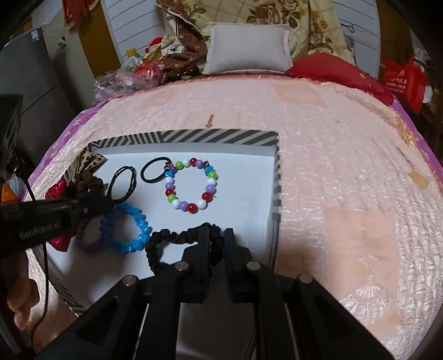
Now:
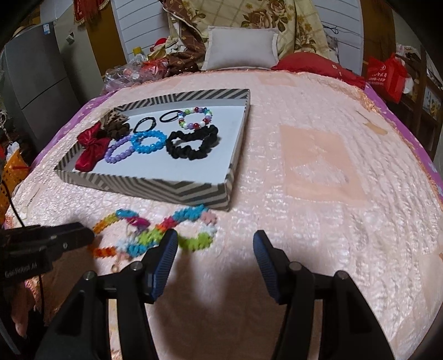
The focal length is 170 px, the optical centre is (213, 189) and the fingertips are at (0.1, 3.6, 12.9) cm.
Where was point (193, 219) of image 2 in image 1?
out of view
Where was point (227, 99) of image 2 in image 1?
[241, 145]
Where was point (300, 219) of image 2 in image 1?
out of view
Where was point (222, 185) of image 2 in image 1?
out of view
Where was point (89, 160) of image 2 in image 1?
[61, 235]
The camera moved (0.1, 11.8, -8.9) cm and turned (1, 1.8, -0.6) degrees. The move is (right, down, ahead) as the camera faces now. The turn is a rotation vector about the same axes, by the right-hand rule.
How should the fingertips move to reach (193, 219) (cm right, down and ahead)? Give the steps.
Match in image 1: out of view, so can't triangulate
Depth by eye ≈ 14.9 cm
Right of the camera = (x - centre x) × depth / focal length = (193 - 213) × 14.9 / 170 = -1.8 cm
Down from the camera = (y - centre y) × depth / focal length = (219 - 189) × 14.9 / 170 = 2.6 cm
From the fingertips = (right, down, depth) - fingertips = (-1.8, 2.6, 14.9) - (0.1, 3.6, 12.9) = (-1.9, -1.0, 2.0) cm
Between the fingers? no
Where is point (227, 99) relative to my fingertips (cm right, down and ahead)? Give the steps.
Match in image 1: (241, 145)
Lens distortion: too large to triangulate
Depth by eye ≈ 27.9 cm
Right of the camera ≈ 2.5 cm
Down from the camera ≈ -16.5 cm
From the fingertips = (right, down, depth) - fingertips = (2.5, -16.5, 27.9) - (0.1, 3.6, 12.9) = (2.4, -20.1, 15.0) cm
Between the fingers? no
